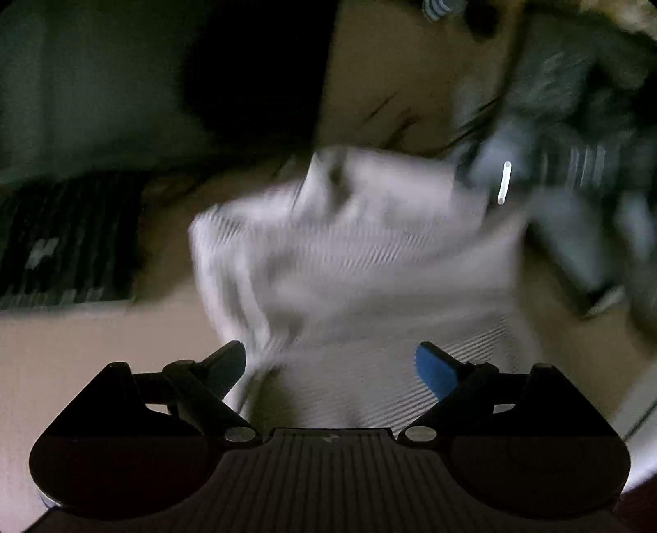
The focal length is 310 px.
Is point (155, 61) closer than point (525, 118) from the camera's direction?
Yes

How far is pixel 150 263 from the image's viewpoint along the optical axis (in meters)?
0.291

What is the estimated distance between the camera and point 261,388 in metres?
0.222

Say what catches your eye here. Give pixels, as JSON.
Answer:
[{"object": "dark laptop keyboard", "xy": [62, 246]}, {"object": "white ribbed garment", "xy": [349, 254]}]

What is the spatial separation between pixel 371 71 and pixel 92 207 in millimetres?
438

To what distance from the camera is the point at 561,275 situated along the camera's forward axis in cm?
35.7

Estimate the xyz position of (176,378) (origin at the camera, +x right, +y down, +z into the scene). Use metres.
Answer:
(-0.046, 0.033, 0.083)

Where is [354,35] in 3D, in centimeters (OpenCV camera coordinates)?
(4.3, -35.8, 35.8)

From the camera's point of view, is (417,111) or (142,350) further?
(417,111)

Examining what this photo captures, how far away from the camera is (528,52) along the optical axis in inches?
12.79

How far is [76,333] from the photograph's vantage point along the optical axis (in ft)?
0.683

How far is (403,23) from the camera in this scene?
0.351 metres

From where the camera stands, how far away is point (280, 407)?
21.4 centimetres

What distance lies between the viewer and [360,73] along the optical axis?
406mm

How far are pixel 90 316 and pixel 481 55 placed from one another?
2.285ft

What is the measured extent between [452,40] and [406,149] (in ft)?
0.762

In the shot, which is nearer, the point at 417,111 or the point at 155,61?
the point at 155,61

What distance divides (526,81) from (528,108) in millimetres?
50
